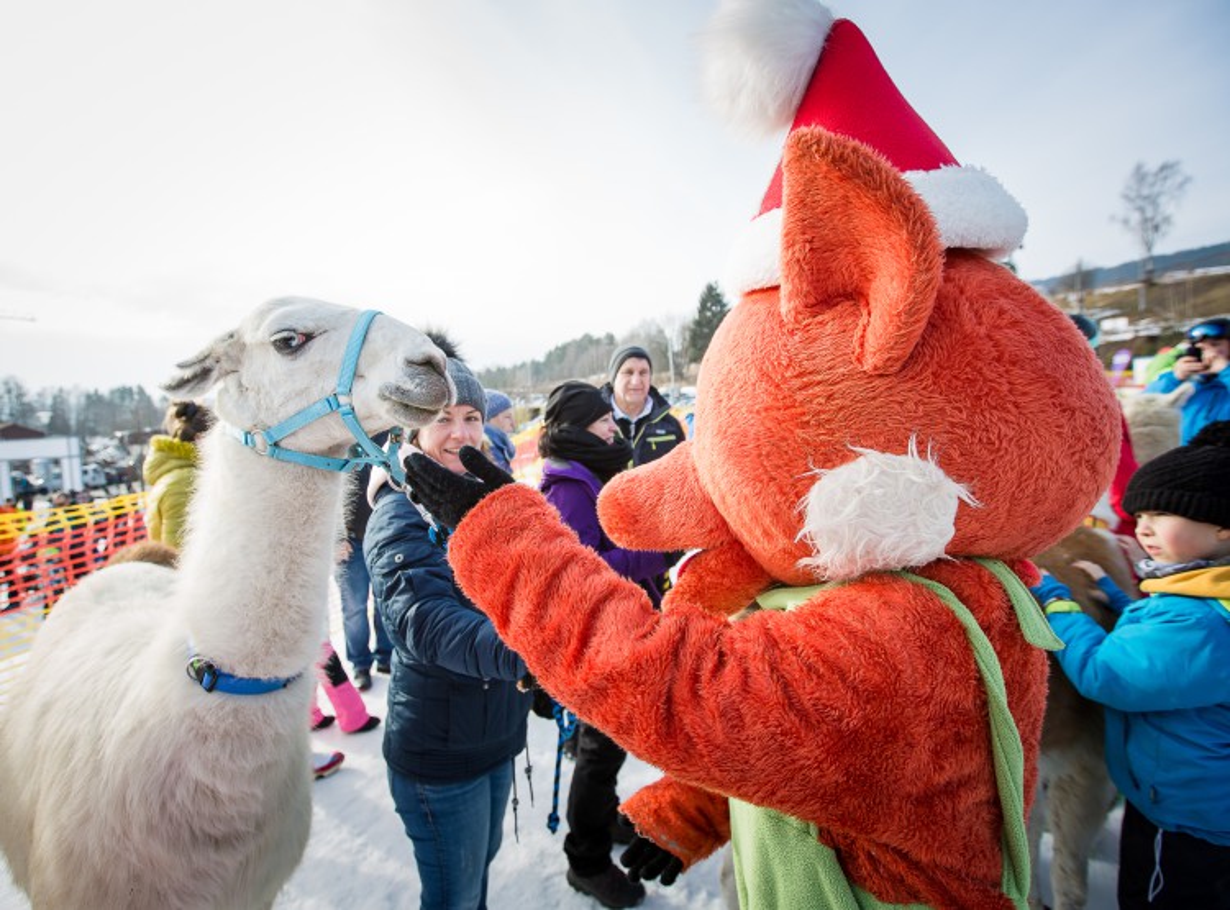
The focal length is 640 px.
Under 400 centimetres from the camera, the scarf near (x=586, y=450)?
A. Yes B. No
A

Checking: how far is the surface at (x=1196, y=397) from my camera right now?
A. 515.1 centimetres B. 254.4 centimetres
B

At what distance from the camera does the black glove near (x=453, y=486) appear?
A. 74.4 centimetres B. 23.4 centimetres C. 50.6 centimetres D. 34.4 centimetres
A

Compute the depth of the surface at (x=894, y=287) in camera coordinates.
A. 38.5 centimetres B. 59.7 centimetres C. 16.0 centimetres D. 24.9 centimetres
B

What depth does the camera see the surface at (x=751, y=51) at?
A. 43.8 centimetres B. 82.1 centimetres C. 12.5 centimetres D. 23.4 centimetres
B

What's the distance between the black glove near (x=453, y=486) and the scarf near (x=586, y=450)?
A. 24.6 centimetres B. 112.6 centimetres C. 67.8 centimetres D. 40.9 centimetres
B

